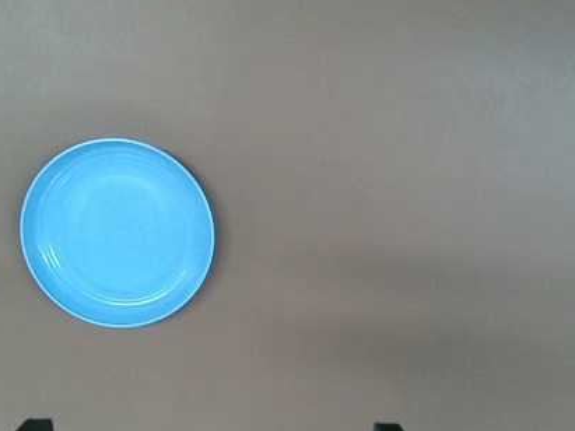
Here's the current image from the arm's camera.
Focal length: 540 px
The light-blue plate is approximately twenty centimetres in width.
